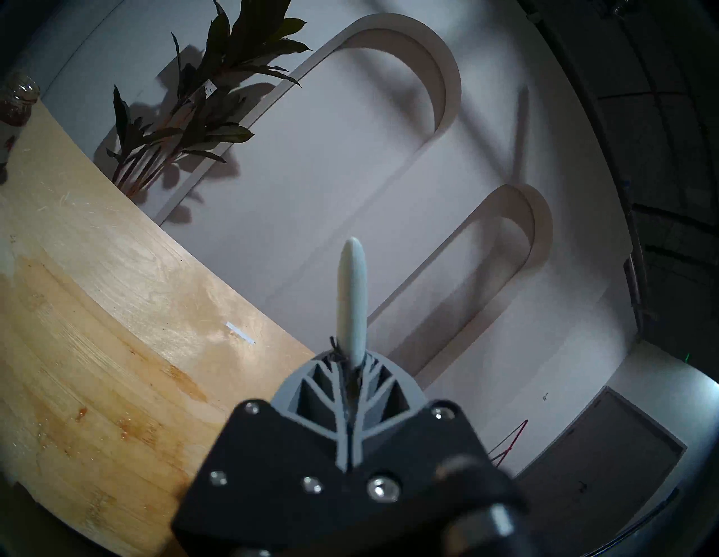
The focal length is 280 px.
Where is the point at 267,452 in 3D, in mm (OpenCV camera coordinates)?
(-21, 44, 63)

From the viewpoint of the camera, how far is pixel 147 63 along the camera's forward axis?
48.07 inches

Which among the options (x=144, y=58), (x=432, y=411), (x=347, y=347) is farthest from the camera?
(x=144, y=58)

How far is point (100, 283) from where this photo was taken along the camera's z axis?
0.700 feet

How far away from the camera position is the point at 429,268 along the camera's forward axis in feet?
6.511

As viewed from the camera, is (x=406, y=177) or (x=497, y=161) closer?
(x=406, y=177)

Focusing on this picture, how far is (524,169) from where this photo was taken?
173.1 centimetres

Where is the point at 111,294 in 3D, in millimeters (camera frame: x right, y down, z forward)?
(-218, 17, 217)

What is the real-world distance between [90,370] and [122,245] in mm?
204

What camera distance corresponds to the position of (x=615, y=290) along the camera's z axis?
262.6cm

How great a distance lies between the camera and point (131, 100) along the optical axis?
126.0cm

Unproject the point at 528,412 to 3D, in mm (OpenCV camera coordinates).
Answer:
(1965, 1522, 2762)

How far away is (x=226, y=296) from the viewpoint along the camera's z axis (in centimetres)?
39.7

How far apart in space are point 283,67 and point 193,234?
105.9 centimetres

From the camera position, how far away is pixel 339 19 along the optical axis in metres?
1.247

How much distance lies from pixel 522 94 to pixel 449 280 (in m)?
1.391

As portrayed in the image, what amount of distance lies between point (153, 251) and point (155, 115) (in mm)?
1384

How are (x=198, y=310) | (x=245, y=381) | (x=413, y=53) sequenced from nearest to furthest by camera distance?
(x=245, y=381) → (x=198, y=310) → (x=413, y=53)

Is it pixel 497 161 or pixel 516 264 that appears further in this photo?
pixel 516 264

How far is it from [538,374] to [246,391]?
3.242 metres

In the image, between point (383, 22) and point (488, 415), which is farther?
point (488, 415)

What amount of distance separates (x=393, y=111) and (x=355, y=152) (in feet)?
1.180

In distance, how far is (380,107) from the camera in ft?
5.288
